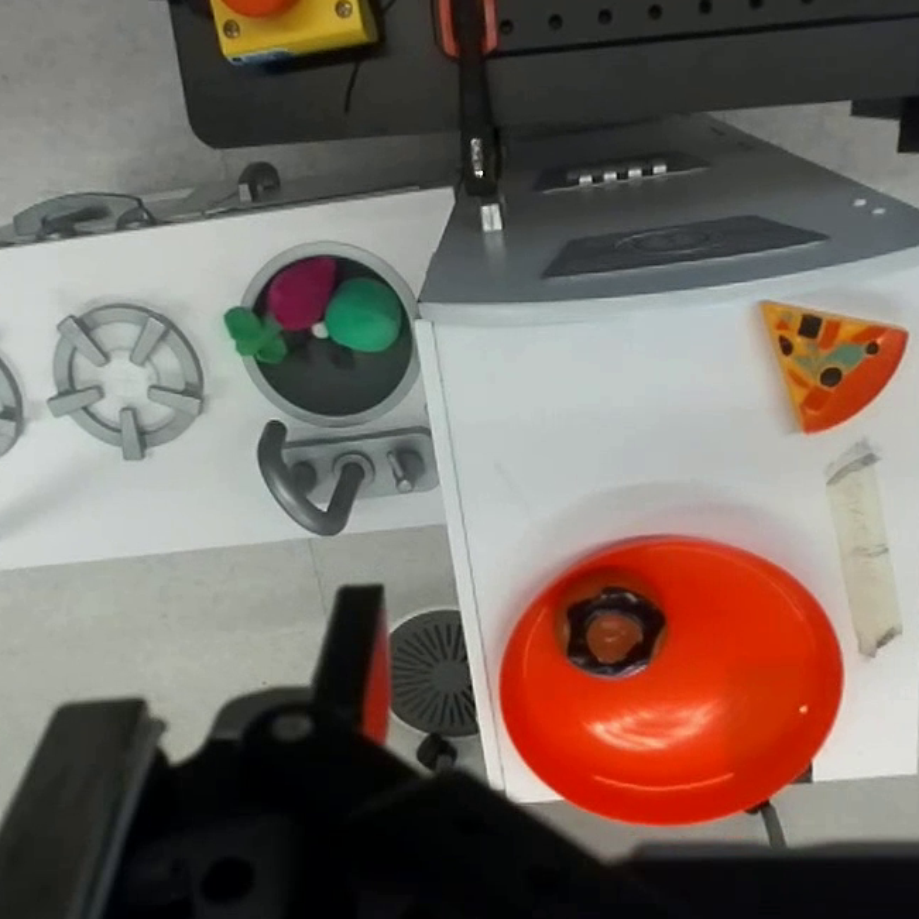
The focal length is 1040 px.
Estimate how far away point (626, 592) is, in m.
0.537
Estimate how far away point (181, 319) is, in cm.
89.7
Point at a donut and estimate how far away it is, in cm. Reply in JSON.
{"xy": [614, 631], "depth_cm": 54.7}
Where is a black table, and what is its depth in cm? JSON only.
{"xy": [683, 83], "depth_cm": 55.6}
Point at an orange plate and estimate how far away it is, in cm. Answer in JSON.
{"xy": [727, 720], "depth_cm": 59.0}
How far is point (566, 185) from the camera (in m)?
0.761
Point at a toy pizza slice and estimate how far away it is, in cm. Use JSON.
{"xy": [837, 366], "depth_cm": 49.1}
